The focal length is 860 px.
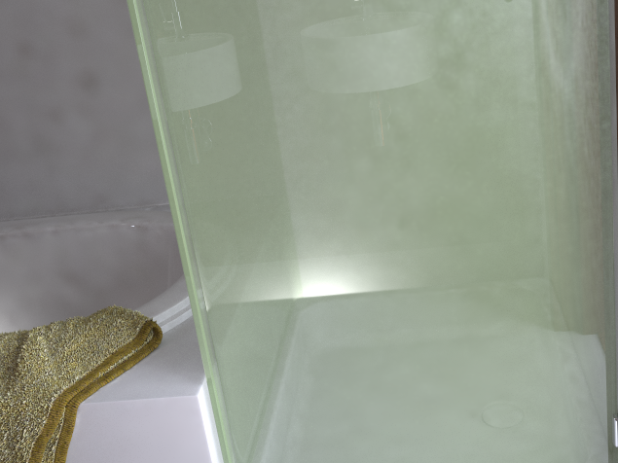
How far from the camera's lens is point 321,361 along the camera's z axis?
1.61m

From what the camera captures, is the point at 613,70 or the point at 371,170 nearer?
the point at 613,70

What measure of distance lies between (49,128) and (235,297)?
1230 millimetres

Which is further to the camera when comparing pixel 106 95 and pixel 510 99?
pixel 106 95

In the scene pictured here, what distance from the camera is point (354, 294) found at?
1546 mm

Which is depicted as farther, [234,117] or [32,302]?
[32,302]

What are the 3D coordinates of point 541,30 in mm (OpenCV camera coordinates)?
(366, -316, 1329)

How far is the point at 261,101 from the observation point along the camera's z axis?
142 cm

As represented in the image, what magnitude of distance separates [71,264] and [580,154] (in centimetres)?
157

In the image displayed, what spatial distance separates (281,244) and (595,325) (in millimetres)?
575

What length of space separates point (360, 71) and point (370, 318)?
0.45 meters

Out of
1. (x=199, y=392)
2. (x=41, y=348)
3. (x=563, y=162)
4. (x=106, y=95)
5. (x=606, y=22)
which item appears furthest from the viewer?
(x=106, y=95)

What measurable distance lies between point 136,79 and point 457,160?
4.29 ft

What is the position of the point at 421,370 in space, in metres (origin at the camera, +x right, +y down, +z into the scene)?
(0.21, 0.25, 1.59)

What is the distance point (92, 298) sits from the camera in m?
2.51

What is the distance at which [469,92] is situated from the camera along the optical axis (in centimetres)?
138

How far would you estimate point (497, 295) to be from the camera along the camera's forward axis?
1.52 metres

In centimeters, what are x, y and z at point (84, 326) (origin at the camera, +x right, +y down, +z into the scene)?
(-45, 19, 178)

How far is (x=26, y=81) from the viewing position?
8.21 feet

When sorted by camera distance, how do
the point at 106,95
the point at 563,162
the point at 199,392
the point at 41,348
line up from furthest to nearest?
the point at 106,95, the point at 41,348, the point at 199,392, the point at 563,162

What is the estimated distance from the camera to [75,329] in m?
1.77

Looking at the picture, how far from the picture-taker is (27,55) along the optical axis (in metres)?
2.47

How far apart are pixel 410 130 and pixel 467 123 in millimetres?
95
